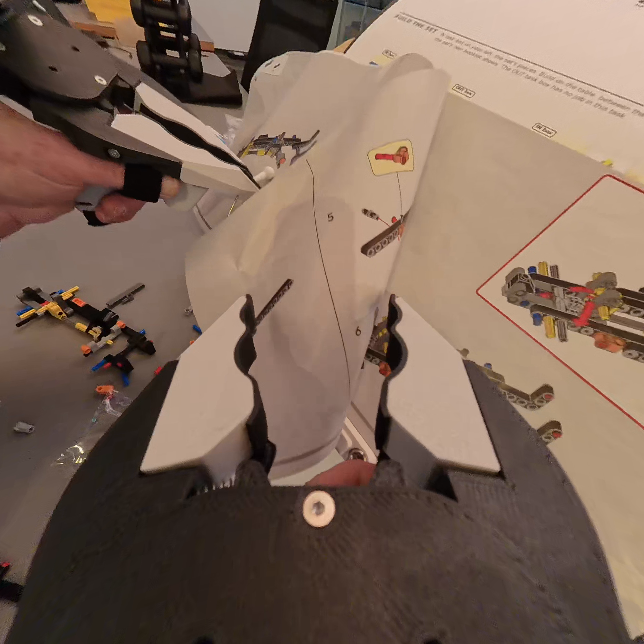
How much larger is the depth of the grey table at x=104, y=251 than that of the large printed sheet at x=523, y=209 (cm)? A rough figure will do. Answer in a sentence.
With the large printed sheet at x=523, y=209 set to zero depth, the grey table at x=104, y=251 sits at 30cm.
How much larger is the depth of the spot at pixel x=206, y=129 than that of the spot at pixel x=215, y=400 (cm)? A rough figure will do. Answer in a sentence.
With the spot at pixel x=215, y=400 set to zero depth, the spot at pixel x=206, y=129 sits at 14cm.
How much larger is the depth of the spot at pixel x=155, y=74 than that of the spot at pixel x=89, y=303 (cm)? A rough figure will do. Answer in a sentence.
With the spot at pixel x=89, y=303 set to zero depth, the spot at pixel x=155, y=74 sits at 48cm.
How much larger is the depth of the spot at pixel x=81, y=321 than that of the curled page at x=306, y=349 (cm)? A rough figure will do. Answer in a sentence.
With the curled page at x=306, y=349 set to zero depth, the spot at pixel x=81, y=321 sits at 19cm.
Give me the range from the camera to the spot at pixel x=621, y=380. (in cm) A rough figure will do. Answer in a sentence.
Seen from the camera, the spot at pixel x=621, y=380 lies at a depth of 12cm.
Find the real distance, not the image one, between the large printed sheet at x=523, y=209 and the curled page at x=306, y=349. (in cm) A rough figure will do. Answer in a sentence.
Measured point to point, the large printed sheet at x=523, y=209 and the curled page at x=306, y=349 are 15cm apart.
